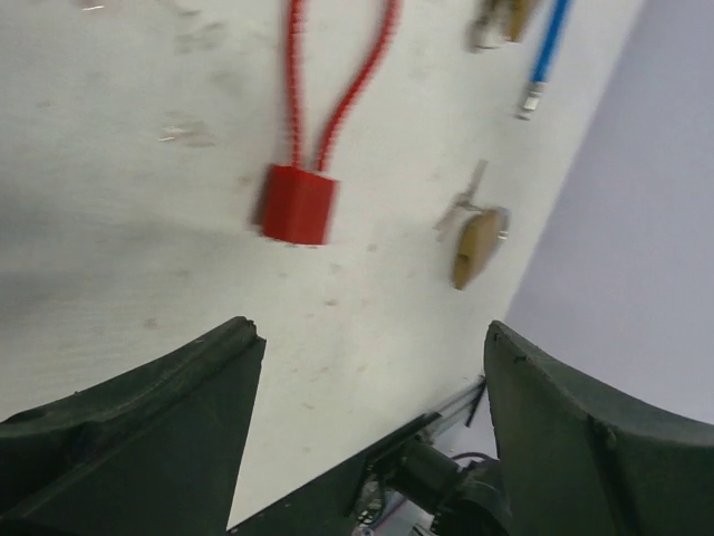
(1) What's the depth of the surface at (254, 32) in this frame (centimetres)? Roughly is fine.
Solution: 17 cm
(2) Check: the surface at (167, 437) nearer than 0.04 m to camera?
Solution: no
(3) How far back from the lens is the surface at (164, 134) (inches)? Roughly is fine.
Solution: 6 in
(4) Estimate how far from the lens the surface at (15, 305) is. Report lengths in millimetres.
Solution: 147 mm
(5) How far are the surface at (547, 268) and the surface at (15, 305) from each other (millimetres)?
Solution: 744 mm
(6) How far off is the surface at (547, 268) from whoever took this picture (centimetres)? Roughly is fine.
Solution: 77 cm
